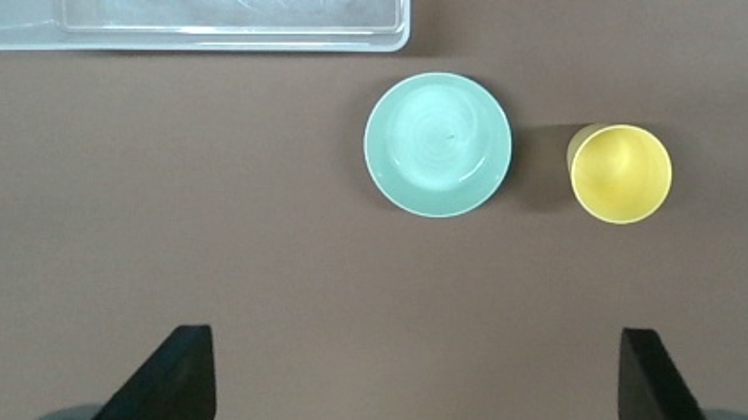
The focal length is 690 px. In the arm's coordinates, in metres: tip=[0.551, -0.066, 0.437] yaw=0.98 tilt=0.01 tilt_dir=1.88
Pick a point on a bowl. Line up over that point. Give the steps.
Bowl: pixel (437, 145)
Spot straight below the gripper: (445, 141)
Gap right in the image ~ -0.006 m
Gap up in the image ~ -0.003 m
Image right, in the arm's axes = (cos(yaw), sin(yaw)) = (cos(0.98), sin(0.98)) = (0.557, 0.830)
Image up, in the arm's axes = (-sin(yaw), cos(yaw)) = (-0.830, 0.557)
Move = gap right * image right + gap up * image up = -0.006 * (0.557, 0.830) + (-0.003) * (-0.830, 0.557) = (-0.001, -0.007) m
New position = tip + move = (0.551, -0.066) + (-0.001, -0.007) = (0.550, -0.073) m
Length of the move = sqrt((-0.001)**2 + (-0.007)**2) = 0.007 m
Lined up before moving (within 0.02 m)? 0.007 < 0.02, so yes
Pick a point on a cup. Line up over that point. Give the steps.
Cup: pixel (620, 175)
Spot straight below the gripper: (445, 141)
Gap right in the image ~ 0.143 m
Gap up in the image ~ -0.027 m
Image right, in the arm's axes = (cos(yaw), sin(yaw)) = (cos(0.98), sin(0.98)) = (0.557, 0.830)
Image up, in the arm's axes = (-sin(yaw), cos(yaw)) = (-0.830, 0.557)
Move = gap right * image right + gap up * image up = 0.143 * (0.557, 0.830) + (-0.027) * (-0.830, 0.557) = (0.102, 0.104) m
New position = tip + move = (0.551, -0.066) + (0.102, 0.104) = (0.653, 0.038) m
Length of the move = sqrt(0.102**2 + 0.104**2) = 0.146 m
Lined up before moving (within 0.02 m)? 0.146 >= 0.02, so no
